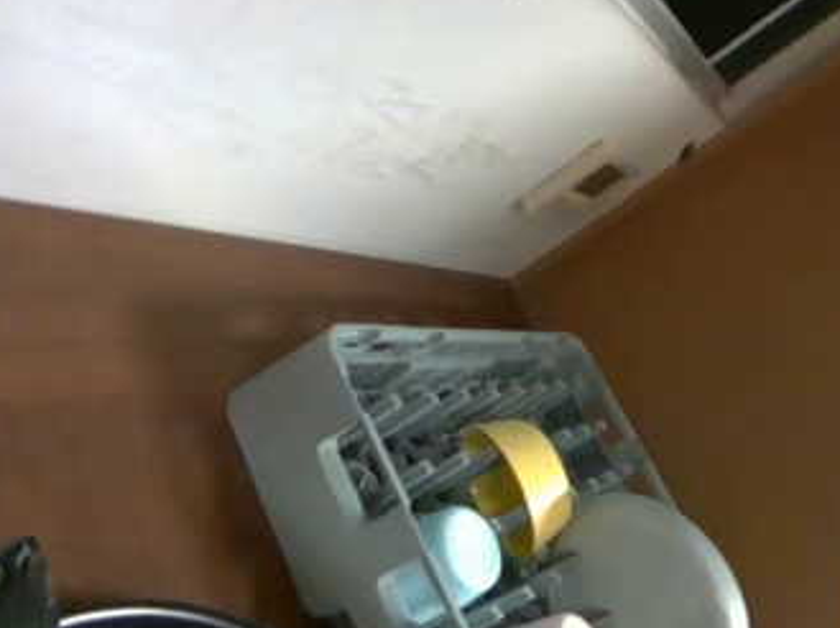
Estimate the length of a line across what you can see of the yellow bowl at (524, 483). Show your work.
True size ≈ 10.4 cm
Edges: (490, 425), (548, 541)
Size in the image = √((548 - 490)² + (541 - 425)²) = 130 px
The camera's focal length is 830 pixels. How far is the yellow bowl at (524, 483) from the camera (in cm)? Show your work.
Depth = focal length · true size / size in the image = 830 · 10.4 / 130 = 66.4 cm
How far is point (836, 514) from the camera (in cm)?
94.4
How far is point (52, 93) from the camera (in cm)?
48.7
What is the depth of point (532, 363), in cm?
89.1
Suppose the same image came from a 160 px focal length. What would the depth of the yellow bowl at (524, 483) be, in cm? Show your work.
Depth = focal length · true size / size in the image = 160 · 10.4 / 130 = 12.8 cm
